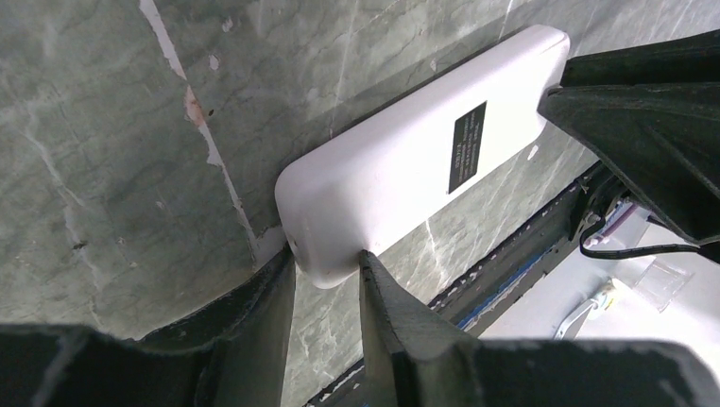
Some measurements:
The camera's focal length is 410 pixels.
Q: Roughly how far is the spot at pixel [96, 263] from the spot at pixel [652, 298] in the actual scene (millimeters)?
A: about 868 mm
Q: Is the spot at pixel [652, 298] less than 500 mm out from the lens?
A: no
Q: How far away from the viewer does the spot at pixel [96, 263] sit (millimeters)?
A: about 102 mm
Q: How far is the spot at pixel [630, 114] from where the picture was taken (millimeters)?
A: about 151 mm
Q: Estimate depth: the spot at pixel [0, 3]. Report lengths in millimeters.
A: about 67 mm
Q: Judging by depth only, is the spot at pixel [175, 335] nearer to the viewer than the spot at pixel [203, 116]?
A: yes
